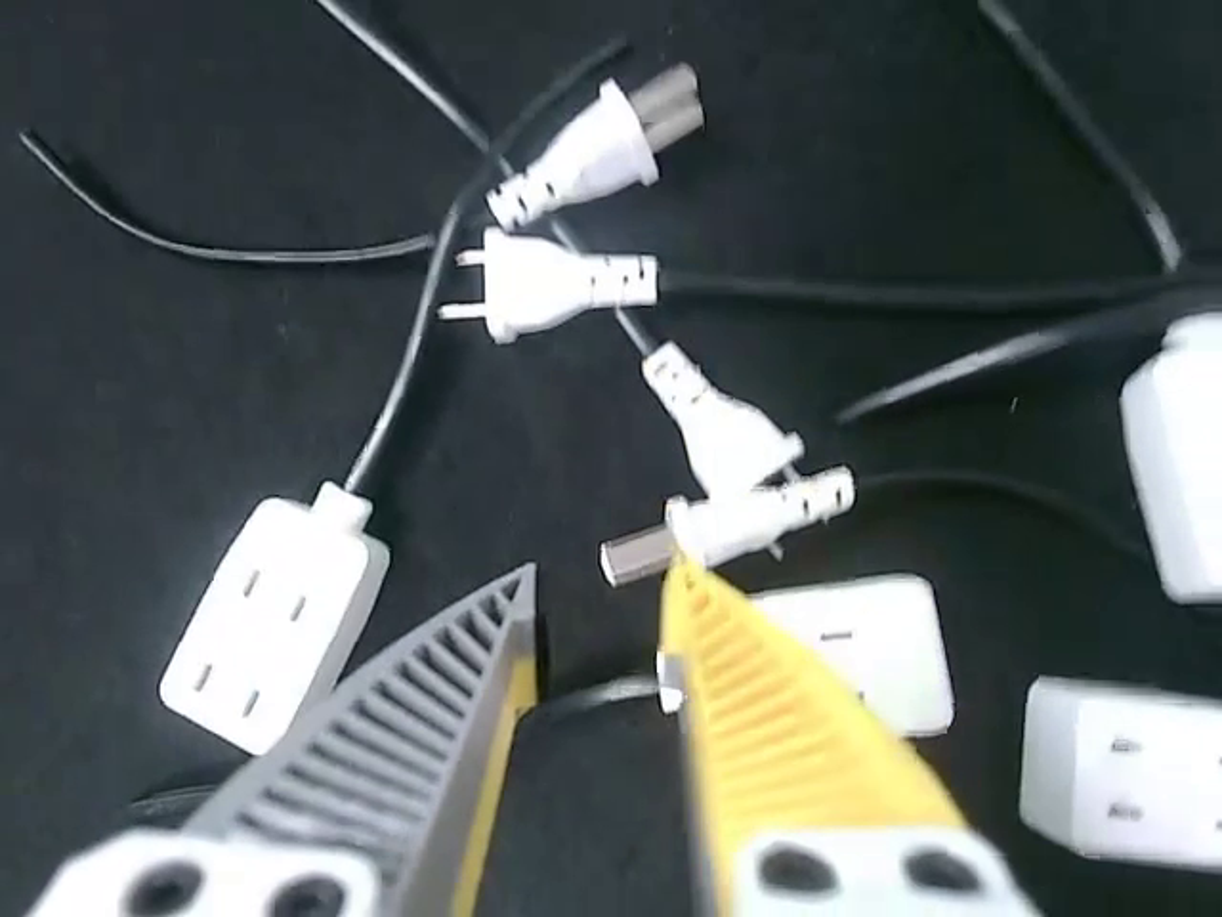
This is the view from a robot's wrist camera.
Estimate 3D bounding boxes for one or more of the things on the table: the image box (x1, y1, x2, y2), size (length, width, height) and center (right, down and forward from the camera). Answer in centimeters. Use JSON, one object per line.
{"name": "white electrical plug", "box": [487, 65, 703, 231], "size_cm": [5.1, 2.0, 1.7], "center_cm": [-0.3, -6.8, 19.5]}

